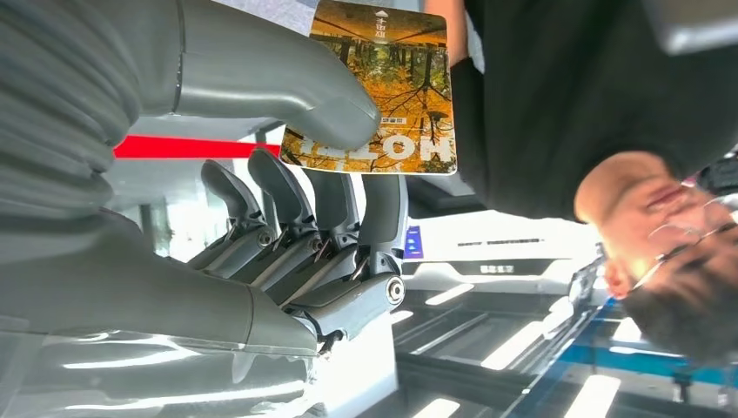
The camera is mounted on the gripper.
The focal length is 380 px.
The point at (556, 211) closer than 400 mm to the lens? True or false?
false
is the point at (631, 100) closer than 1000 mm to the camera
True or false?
true
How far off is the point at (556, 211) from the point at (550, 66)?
244 mm
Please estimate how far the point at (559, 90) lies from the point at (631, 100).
104 mm
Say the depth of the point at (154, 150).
678 mm
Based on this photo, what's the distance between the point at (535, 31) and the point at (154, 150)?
696 mm
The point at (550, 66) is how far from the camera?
612 mm
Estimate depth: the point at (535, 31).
619 mm
